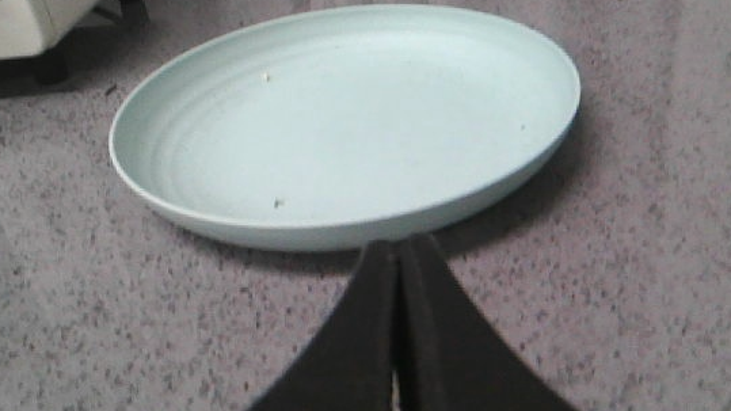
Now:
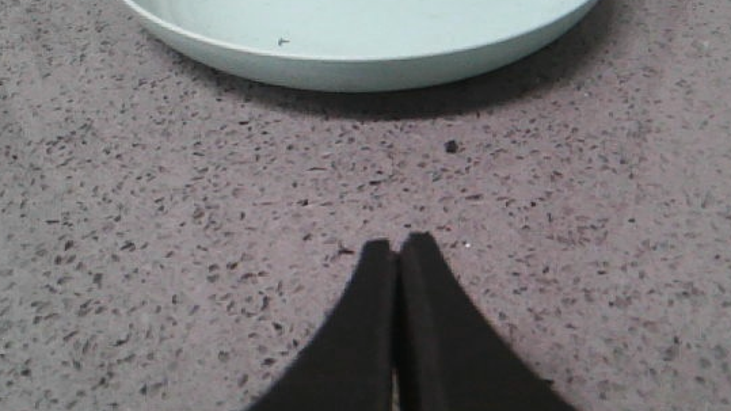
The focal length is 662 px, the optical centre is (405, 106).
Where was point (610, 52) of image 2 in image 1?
[584, 183]
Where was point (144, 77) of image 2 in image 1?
[150, 253]
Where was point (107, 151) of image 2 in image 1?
[118, 331]
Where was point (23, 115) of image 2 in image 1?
[39, 303]
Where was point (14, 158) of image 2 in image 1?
[31, 347]
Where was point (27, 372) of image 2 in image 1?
out of view
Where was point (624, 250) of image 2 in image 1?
[612, 386]
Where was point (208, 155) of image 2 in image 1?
[212, 326]
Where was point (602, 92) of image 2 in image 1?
[579, 225]
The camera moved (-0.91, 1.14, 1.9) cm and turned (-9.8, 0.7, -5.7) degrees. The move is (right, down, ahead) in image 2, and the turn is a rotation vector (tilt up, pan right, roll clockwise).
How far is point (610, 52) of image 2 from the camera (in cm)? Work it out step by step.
Same point in image 1: (584, 183)
Lens distortion: small
With the camera's turn undone = (584, 183) rotated by (9.8, -0.7, 5.7) degrees = (571, 86)
Shift in x = 571 - 610 = -39 px
Pixels from centre = 571 - 405 = 166 px
Depth = (focal length * move right - pixels from centre * move ahead) / shift = (662 * (-0.91) - 166 * 1.9) / (-39) = (-602.42 - 315.4) / (-39) = -917.82 / (-39) = 23.5 cm
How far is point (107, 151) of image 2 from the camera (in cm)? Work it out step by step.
Same point in image 1: (118, 331)
Lens distortion: small
With the camera's turn undone = (118, 331) rotated by (9.8, -0.7, 5.7) degrees = (105, 183)
Shift in y = 183 - 151 = 32 px
Pixels from centre = 183 - 106 = 77 px
Depth = (focal length * move down - pixels from centre * move ahead) / shift = (662 * 1.14 - 77 * 1.9) / 32 = (754.68 - 146.3) / 32 = 608.38 / 32 = 19.0 cm
